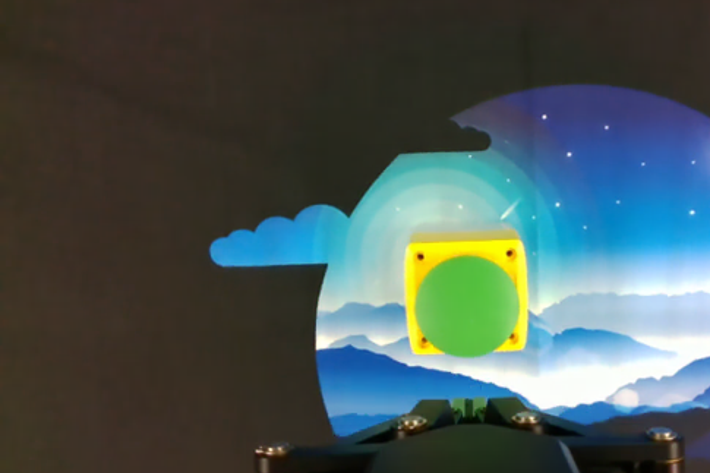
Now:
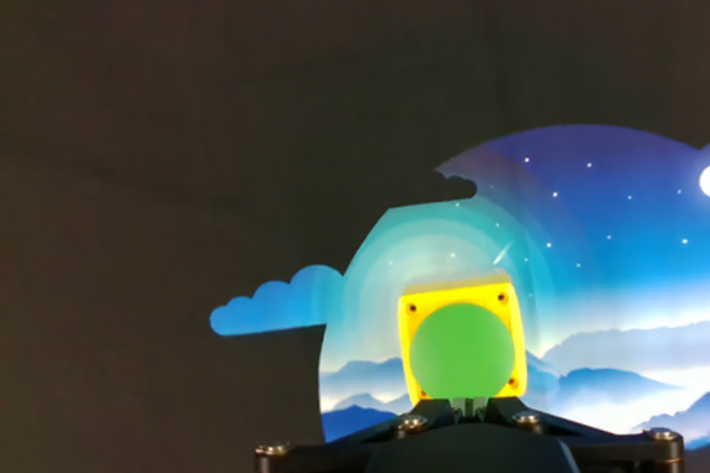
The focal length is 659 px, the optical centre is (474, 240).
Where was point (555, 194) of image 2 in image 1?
[569, 154]
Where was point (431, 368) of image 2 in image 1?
[434, 318]
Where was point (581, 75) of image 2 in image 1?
[608, 34]
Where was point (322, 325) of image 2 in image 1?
[324, 265]
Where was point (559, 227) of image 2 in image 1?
[570, 188]
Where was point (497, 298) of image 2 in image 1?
[505, 253]
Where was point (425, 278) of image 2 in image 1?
[432, 228]
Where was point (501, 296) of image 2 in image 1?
[510, 252]
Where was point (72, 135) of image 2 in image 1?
[77, 48]
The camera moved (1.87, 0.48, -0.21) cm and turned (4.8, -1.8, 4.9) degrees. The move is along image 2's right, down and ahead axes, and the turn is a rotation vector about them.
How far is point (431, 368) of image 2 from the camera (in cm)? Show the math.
In image 1: (434, 318)
Lens distortion: small
Corrected for the turn = (434, 318) rotated by (-4.8, 1.8, -4.9) degrees = (464, 377)
Disparity in x = 464 - 431 = 33 px
Pixels from centre = 464 - 474 = -10 px
Depth = (focal length * move right - pixels from centre * move ahead) / disparity = (659 * 1.87 - (-10) * (-0.21)) / 33 = (1232.33 - 2.1) / 33 = 1230.23 / 33 = 37.3 cm
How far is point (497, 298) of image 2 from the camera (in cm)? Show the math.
In image 1: (505, 253)
Lens distortion: small
Corrected for the turn = (505, 253) rotated by (-4.8, 1.8, -4.9) degrees = (529, 305)
Disparity in x = 529 - 497 = 32 px
Pixels from centre = 529 - 474 = 55 px
Depth = (focal length * move right - pixels from centre * move ahead) / disparity = (659 * 1.87 - 55 * (-0.21)) / 32 = (1232.33 - (-11.55)) / 32 = 1243.88 / 32 = 38.9 cm
